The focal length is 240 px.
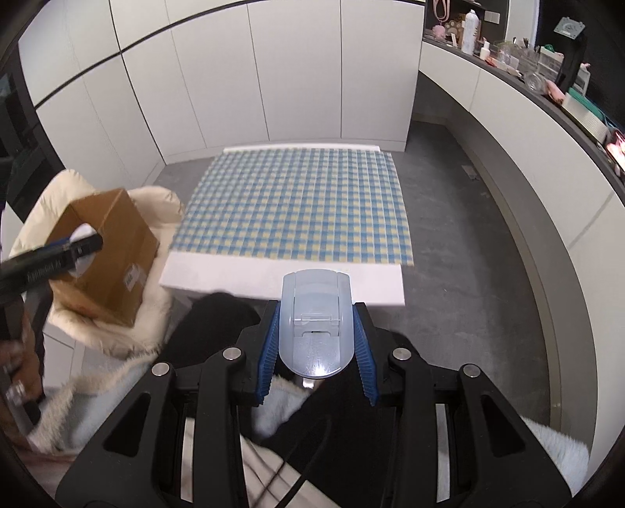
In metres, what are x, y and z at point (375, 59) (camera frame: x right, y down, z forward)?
(0.333, -1.007, 0.975)

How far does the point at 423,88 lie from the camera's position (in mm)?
1523

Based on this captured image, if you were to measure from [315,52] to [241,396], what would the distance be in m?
1.403

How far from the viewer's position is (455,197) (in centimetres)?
121.4

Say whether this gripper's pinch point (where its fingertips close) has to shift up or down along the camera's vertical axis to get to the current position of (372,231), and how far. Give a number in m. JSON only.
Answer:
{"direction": "up", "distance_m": 0.073}

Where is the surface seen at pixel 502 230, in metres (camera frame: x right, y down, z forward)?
(1.086, -0.096, 1.069)

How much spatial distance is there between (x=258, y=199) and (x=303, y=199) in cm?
11.9

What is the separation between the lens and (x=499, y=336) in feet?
2.473

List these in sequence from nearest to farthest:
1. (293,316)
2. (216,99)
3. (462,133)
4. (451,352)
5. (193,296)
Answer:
(293,316), (193,296), (451,352), (216,99), (462,133)

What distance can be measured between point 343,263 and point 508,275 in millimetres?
1009

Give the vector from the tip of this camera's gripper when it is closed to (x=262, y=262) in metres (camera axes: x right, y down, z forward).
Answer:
(-0.109, -0.004, 0.372)

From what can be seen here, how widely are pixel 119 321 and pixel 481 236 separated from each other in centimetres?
151.2

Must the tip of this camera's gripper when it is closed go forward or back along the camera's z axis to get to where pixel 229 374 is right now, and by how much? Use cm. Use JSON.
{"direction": "back", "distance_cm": 6.4}

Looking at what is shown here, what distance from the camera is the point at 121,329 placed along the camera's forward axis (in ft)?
1.462

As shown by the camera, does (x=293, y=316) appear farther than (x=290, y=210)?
No

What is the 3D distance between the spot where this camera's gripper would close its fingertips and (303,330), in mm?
22

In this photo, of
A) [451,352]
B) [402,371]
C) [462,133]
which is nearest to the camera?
[402,371]

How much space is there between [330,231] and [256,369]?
1.571 ft

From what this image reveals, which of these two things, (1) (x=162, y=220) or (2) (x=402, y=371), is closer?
(2) (x=402, y=371)

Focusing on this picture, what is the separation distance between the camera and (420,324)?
2.743 ft

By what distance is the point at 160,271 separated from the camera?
56.0 cm

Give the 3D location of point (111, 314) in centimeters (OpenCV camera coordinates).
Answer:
(-45.6, 15.1, 38.3)

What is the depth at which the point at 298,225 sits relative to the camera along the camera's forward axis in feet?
1.813

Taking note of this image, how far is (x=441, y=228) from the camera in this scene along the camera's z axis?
1.090 m

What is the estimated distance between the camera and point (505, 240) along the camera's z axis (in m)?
1.028

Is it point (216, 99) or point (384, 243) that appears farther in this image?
point (216, 99)

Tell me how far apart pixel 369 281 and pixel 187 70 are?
1499 mm
